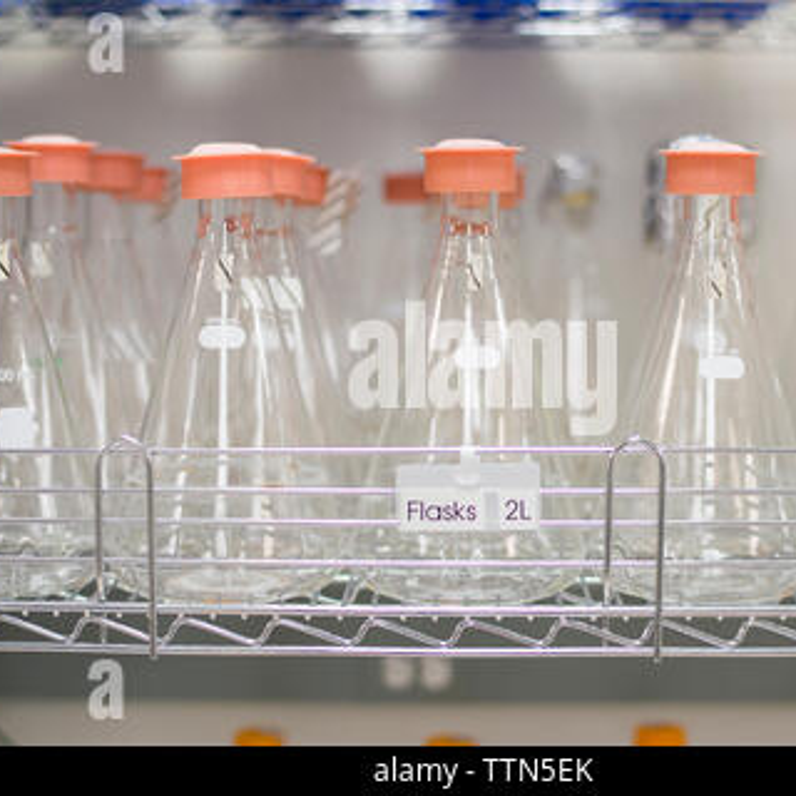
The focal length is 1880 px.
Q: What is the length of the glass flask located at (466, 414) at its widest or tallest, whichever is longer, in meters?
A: 0.31 m
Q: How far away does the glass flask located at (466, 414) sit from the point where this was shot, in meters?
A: 1.24 m
